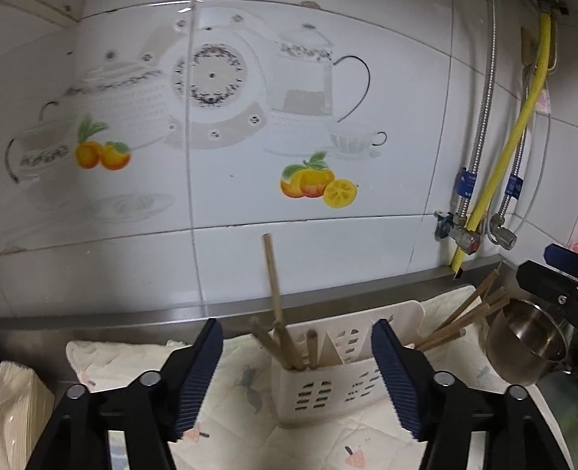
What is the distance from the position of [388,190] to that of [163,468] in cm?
36.8

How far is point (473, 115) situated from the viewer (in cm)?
33.3

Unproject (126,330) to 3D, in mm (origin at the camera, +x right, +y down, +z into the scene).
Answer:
(-208, 117, 289)

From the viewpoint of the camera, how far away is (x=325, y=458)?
25.3cm

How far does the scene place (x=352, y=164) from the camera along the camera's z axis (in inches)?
12.50

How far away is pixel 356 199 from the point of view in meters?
0.343

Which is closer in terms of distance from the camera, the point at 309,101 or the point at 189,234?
the point at 309,101

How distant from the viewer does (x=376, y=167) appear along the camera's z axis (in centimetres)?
32.9

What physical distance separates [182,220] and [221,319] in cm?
13.1

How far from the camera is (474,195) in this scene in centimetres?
40.9

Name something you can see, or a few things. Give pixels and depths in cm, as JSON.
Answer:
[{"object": "quilted mat", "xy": [317, 469], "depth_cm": 23.9}]

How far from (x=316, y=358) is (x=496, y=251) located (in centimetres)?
52.8

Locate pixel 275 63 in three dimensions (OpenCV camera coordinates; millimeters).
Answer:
(-15, -174, 239)

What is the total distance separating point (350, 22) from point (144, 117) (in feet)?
0.786

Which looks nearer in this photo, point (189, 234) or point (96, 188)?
point (96, 188)

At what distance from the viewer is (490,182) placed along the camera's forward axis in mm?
372

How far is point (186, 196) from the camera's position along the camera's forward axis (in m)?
0.277
